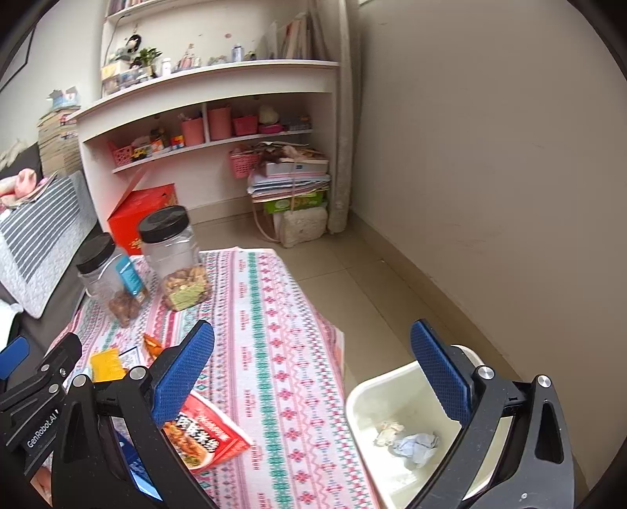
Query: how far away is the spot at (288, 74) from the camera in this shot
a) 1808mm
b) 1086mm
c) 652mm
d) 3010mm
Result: c
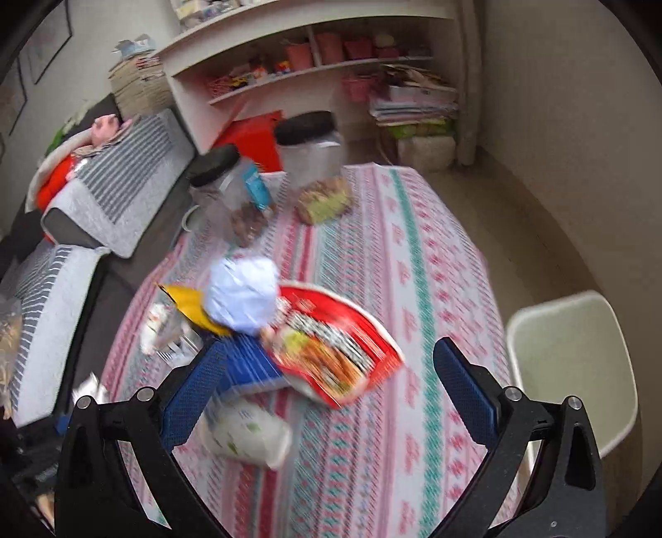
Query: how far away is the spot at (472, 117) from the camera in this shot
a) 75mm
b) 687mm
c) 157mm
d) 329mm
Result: b
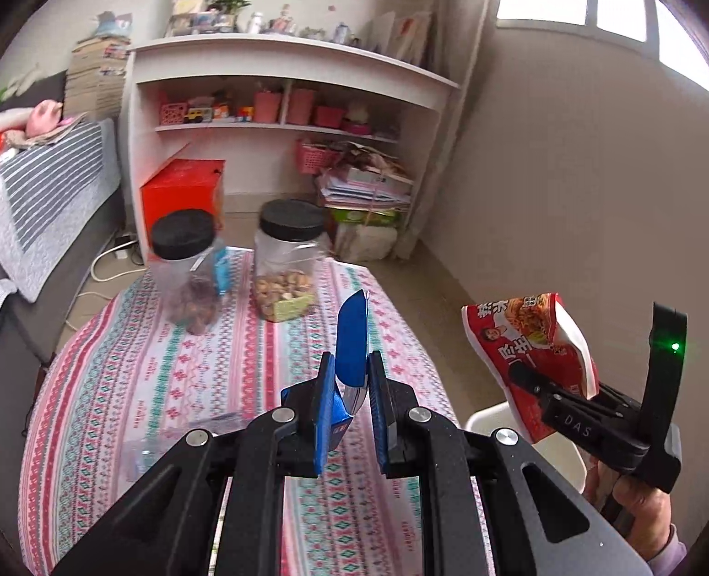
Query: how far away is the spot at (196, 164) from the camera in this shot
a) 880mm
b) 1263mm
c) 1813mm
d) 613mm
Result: a
